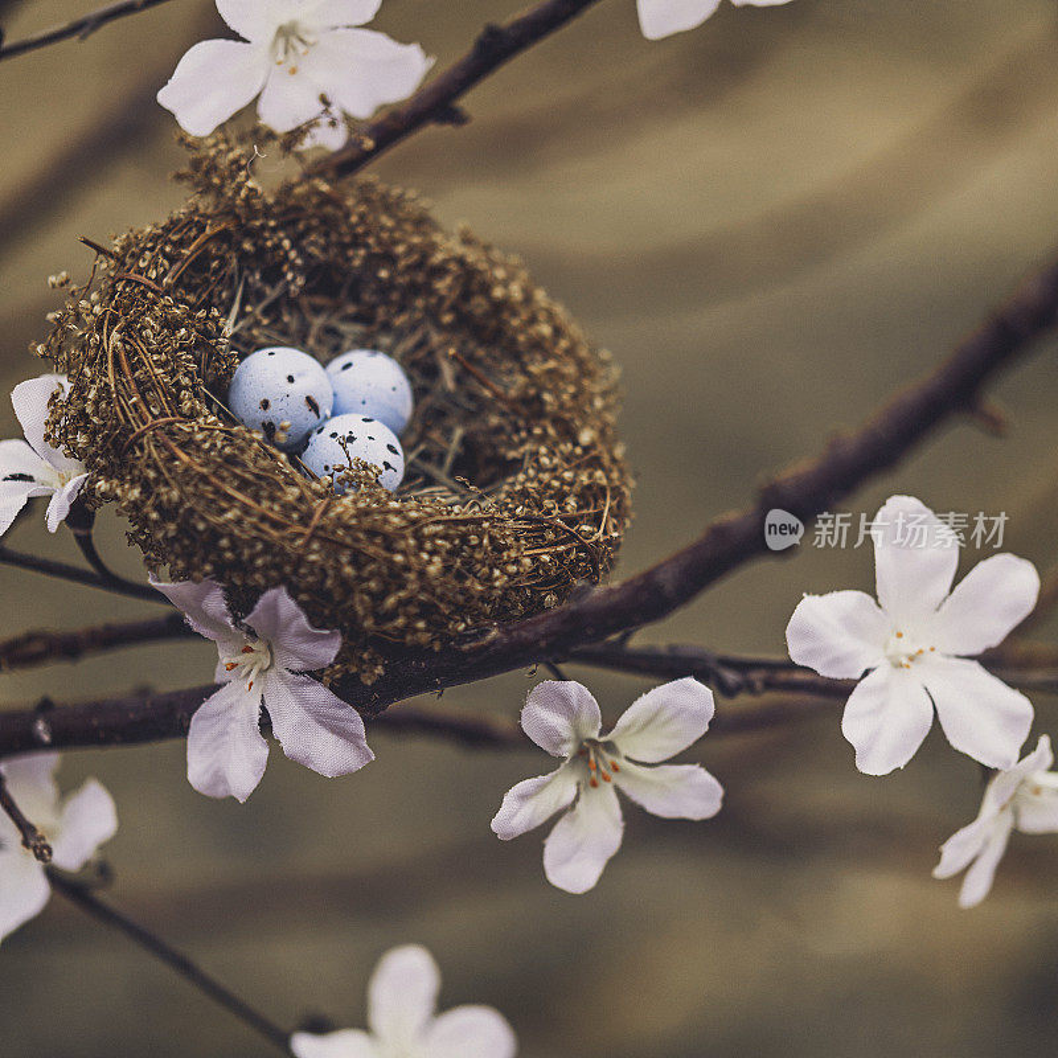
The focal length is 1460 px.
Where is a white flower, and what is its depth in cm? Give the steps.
Location: (921, 644)
Edges: (899, 496), (955, 747)
Size in the image = √((955 - 899)² + (747 - 496)²) = 257 px
Actual size ≈ 3.2 cm
Distance from the camera = focal length × actual size / size in the image = 1460 × 3.2 / 257 = 18.2 cm
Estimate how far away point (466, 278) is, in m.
0.228
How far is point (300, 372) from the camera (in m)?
0.209
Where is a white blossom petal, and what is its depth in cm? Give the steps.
Location: (911, 558)
Edges: (907, 496), (917, 620)
Size in the image = √((917 - 907)² + (620 - 496)²) = 124 px
Actual size ≈ 1.5 cm
Distance from the camera = focal length × actual size / size in the image = 1460 × 1.5 / 124 = 17.7 cm
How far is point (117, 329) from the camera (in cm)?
18.5
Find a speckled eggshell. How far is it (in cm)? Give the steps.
Location: (281, 394)
Edges: (236, 374), (328, 415)
Size in the image = √((328 - 236)² + (415 - 374)²) = 101 px
Actual size ≈ 1.4 cm
Distance from the camera = focal length × actual size / size in the image = 1460 × 1.4 / 101 = 20.2 cm
